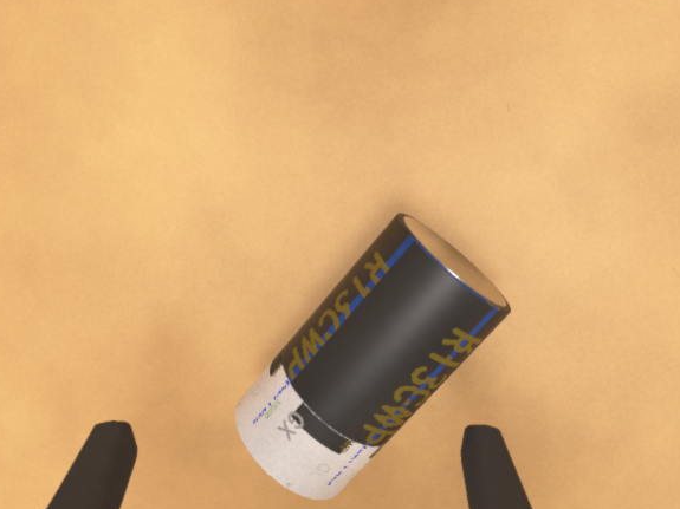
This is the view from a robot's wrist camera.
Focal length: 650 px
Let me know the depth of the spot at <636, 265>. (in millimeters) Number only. 155
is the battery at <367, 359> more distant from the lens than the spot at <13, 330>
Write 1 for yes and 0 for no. 0
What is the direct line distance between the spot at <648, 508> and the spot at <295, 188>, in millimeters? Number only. 121
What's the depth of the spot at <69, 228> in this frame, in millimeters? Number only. 178
